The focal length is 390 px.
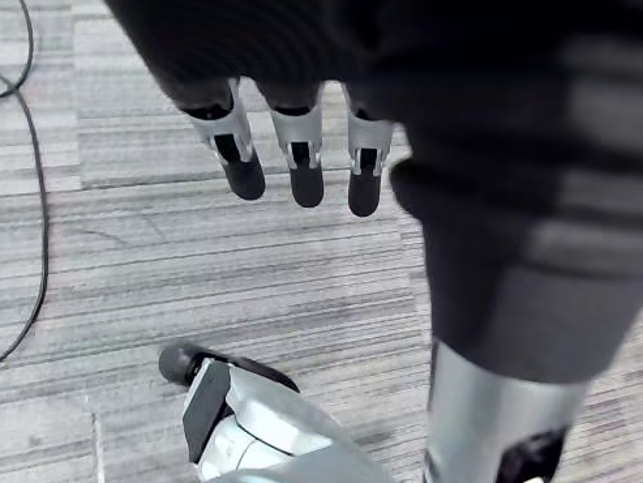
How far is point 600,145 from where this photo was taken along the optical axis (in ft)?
0.16

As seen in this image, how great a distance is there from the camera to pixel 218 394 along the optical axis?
0.887 ft

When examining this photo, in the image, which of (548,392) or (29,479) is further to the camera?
(29,479)

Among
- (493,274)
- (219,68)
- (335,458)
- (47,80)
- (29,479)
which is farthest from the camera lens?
(47,80)

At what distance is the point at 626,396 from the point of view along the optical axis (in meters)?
0.57

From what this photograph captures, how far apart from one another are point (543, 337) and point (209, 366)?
0.28m

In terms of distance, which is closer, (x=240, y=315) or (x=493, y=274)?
(x=493, y=274)

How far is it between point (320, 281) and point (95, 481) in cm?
35.8

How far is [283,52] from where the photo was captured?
0.08 m

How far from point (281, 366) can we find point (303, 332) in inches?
2.11

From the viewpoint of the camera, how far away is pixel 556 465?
0.08 meters

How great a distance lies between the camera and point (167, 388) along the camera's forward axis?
1.661 ft

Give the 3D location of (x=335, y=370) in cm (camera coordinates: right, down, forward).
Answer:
(1.9, 17.8, 53.1)

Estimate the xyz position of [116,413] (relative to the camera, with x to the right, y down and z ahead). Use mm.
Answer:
(-249, 211, 493)

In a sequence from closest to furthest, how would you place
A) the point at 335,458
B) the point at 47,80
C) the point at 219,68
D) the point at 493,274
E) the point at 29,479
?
the point at 493,274 → the point at 219,68 → the point at 335,458 → the point at 29,479 → the point at 47,80

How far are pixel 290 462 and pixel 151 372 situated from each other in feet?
1.35

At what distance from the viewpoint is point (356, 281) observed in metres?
0.57

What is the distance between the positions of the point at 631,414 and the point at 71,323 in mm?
821

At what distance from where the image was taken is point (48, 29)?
0.61 meters

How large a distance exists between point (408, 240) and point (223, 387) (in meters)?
0.39

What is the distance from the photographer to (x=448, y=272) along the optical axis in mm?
67

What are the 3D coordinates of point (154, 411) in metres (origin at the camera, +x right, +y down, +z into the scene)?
(-0.207, 0.213, 0.497)

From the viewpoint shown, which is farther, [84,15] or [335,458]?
[84,15]
